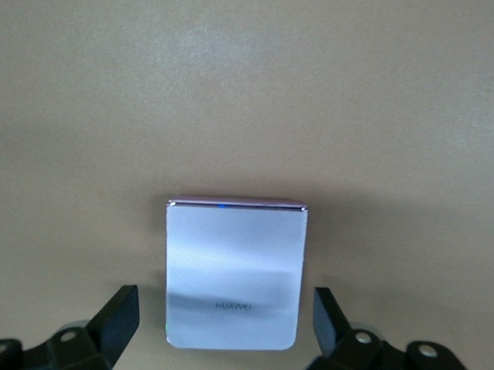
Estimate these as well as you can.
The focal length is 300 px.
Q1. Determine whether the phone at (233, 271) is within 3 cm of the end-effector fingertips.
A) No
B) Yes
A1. B

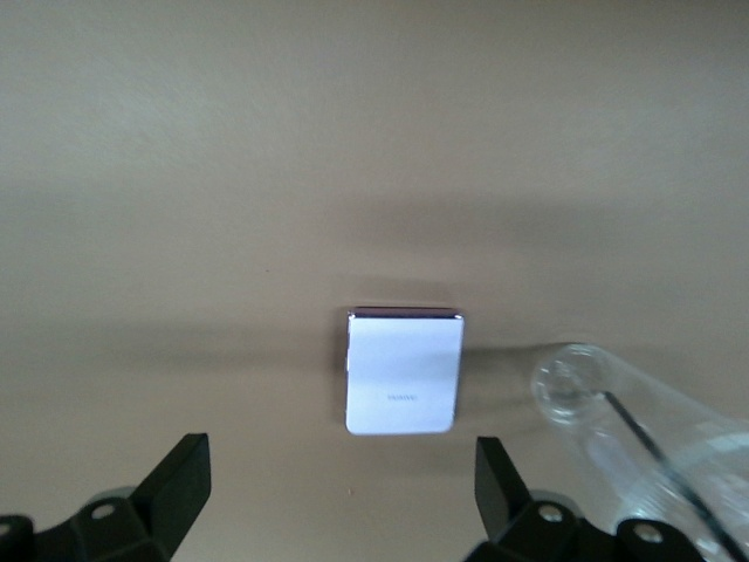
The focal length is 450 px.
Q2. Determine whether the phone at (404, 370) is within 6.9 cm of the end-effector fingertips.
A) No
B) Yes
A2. A

